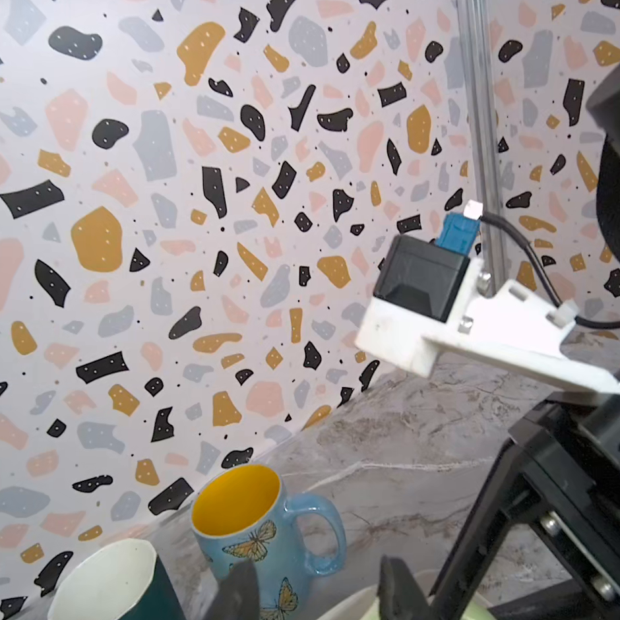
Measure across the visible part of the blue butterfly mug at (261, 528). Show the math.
Physical size ≈ 12.6 cm
Endpoints: (211, 481), (312, 577)
Size in pixels = sqrt((312 - 211)^2 + (577 - 481)^2) = 139 px
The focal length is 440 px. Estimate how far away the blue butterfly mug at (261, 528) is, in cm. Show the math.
Distance = focal length * physical size / size in pixels = 440 * 12.6 / 139 = 39.9 cm
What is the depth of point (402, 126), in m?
0.69
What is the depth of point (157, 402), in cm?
57.1
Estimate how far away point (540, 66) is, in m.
0.67
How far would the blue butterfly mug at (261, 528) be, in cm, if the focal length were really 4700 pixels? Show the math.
Distance = focal length * physical size / size in pixels = 4700 * 12.6 / 139 = 426.0 cm
